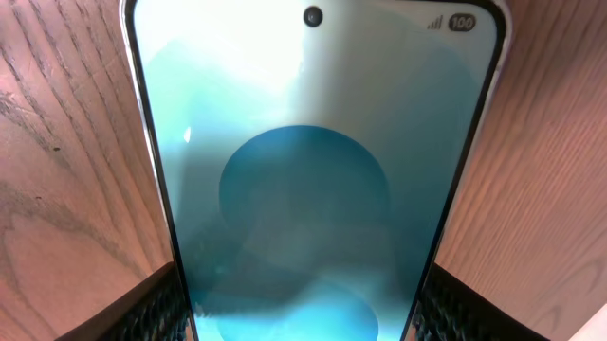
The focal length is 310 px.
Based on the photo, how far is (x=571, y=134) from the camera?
8.14 inches

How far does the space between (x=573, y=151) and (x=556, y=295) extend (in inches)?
10.27

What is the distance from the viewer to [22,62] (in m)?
0.114

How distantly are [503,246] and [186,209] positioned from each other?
11.59 inches

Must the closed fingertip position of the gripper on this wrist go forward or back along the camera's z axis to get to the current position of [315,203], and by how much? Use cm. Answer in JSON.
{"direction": "back", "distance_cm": 2.3}

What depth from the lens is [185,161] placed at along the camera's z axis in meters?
0.070

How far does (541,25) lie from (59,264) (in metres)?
0.290

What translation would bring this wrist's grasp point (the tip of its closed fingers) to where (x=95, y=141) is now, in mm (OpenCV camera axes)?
(-94, -47, 43)

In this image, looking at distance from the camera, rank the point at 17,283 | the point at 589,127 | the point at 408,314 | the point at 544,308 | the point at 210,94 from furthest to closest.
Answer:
the point at 544,308
the point at 589,127
the point at 17,283
the point at 408,314
the point at 210,94

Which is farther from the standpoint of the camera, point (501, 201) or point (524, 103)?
point (501, 201)

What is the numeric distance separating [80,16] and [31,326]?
0.681 feet

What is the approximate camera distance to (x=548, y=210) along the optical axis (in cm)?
25.8

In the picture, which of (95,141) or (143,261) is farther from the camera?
(143,261)

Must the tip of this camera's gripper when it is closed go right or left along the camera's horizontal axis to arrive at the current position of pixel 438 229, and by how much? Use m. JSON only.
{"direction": "right", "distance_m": 0.034}

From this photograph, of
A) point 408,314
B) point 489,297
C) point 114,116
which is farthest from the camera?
point 489,297

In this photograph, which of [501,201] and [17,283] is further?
[501,201]

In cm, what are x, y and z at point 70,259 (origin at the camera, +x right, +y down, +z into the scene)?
(-13.5, 5.0, 17.4)

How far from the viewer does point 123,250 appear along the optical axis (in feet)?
0.589

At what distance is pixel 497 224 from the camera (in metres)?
0.253

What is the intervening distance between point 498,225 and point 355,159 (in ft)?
0.801

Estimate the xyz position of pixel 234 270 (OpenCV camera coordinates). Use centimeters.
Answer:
(-2.0, 2.7, 8.5)

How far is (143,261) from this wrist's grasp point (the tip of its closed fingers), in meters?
0.138

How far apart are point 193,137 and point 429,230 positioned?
0.059 metres

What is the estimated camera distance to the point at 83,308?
7.95 inches

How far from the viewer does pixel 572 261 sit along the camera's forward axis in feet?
1.082

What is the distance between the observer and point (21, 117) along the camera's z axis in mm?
125

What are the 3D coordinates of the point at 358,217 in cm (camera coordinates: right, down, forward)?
(1.2, 1.1, 7.4)
